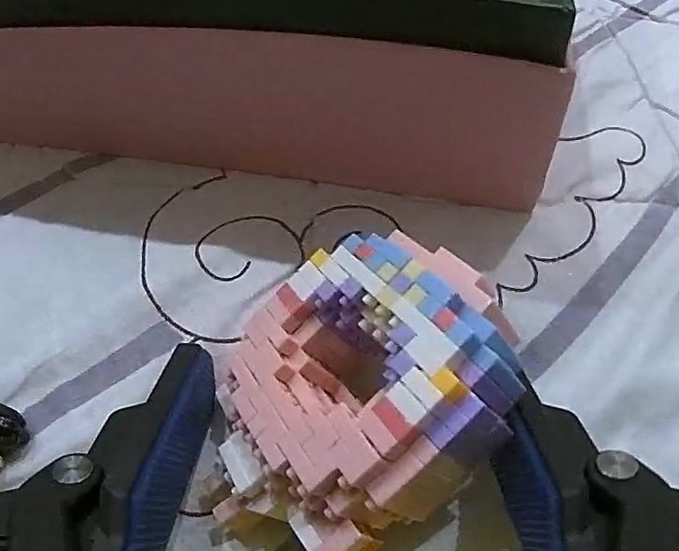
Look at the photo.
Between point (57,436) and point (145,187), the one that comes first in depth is point (57,436).
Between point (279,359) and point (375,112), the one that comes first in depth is point (279,359).
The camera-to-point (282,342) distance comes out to 4 inches.
